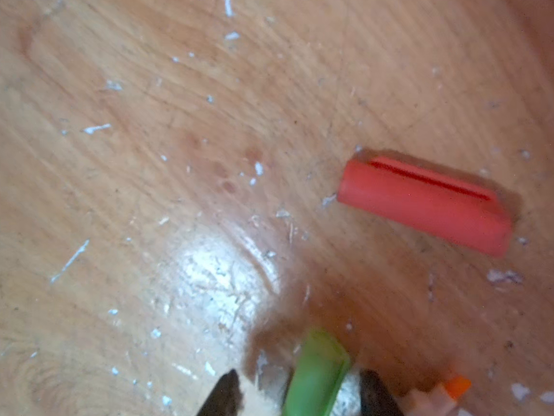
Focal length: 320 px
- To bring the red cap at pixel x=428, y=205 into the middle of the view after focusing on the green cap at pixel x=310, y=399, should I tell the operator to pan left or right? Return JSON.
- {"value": "right"}
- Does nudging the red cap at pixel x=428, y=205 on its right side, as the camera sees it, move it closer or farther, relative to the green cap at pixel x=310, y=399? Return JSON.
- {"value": "closer"}
